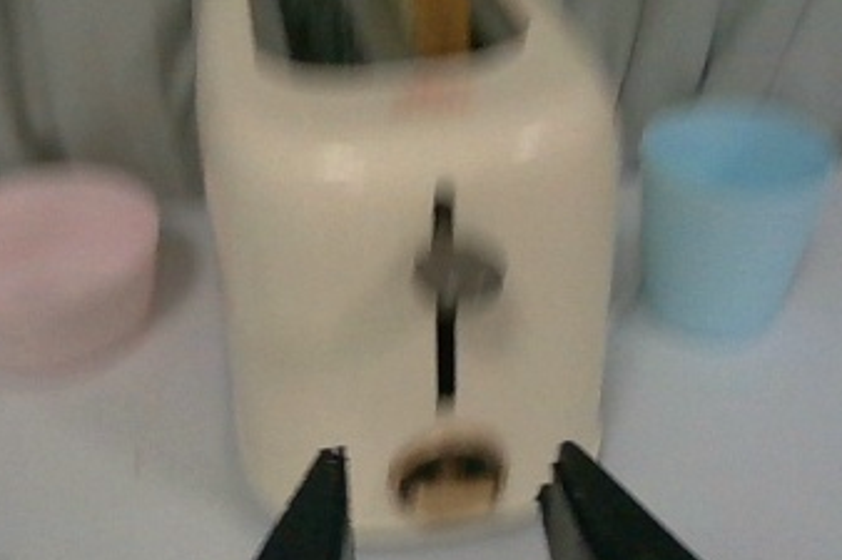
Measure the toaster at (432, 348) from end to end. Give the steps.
Actual size ≈ 17.3 cm
Edges: (395, 20), (453, 527)
Size in the image = √((453 - 395)² + (527 - 20)²) = 510 px
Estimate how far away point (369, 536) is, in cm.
33.2
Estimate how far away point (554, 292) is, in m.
0.29
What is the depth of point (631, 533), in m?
0.08
